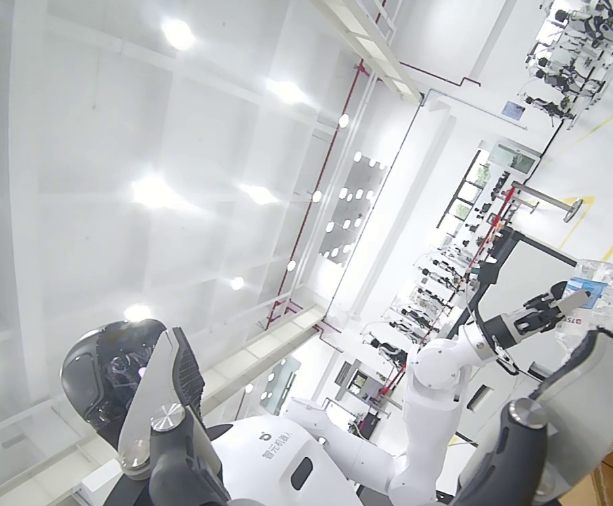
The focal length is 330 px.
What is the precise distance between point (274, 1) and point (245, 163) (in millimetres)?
1768

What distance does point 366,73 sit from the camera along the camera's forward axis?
5.469 m

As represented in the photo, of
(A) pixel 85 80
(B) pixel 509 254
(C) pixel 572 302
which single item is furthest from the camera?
(A) pixel 85 80

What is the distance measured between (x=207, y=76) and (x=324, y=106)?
195.2cm

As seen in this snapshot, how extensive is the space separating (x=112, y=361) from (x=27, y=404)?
3.808 m

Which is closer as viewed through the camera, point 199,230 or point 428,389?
point 428,389

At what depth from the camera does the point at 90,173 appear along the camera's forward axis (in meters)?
3.092

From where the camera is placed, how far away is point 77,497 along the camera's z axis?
9.551ft

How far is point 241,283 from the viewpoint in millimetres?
4941

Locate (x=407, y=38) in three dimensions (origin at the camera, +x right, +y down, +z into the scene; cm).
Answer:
(155.1, -333.1, 532.0)

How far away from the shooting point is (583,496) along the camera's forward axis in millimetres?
261

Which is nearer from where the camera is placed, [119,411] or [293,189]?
[119,411]

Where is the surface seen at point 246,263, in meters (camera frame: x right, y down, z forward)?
(-0.882, 0.224, 4.868)

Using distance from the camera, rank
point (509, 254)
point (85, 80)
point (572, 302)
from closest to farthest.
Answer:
point (572, 302)
point (509, 254)
point (85, 80)

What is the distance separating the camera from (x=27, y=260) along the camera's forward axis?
2.913 m

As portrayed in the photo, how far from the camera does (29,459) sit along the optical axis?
328.1cm

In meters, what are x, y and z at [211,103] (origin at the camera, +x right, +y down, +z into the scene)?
(-1.010, -1.529, 3.725)

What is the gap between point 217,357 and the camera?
198.56 inches

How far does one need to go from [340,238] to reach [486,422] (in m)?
5.391

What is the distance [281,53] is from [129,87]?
1821mm

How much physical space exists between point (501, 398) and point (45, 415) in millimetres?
4242

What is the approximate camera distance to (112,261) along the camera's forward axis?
137.18 inches

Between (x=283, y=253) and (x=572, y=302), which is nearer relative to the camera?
(x=572, y=302)
